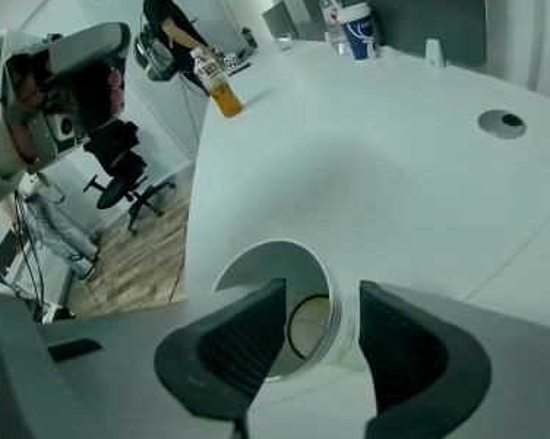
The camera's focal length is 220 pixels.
person pixel: <168, 18>
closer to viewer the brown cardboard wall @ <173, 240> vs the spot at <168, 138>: no brown cardboard wall in view
closer: the spot at <127, 139> or the spot at <468, 278>: the spot at <468, 278>
